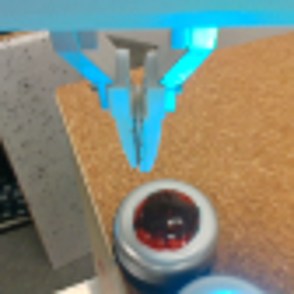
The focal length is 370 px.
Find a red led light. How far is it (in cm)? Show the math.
Pixel: (162, 225)
Edge pixels: (146, 200), (188, 242)
Size in pixels = √((188 - 146)² + (242 - 200)²) = 59 px
Actual size ≈ 3.7 cm
Distance from the camera = focal length × actual size / size in pixels = 370 × 3.7 / 59 = 23.2 cm
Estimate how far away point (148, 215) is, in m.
0.229
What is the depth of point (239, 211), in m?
0.279
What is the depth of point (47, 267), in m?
1.620
